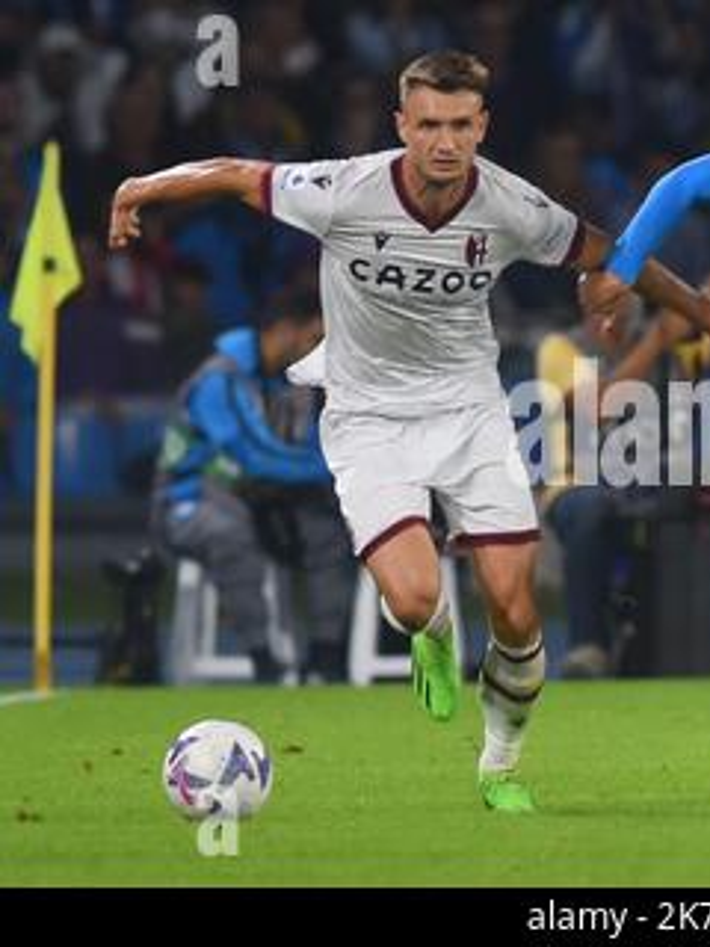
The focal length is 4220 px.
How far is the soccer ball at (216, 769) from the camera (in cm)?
1163.3
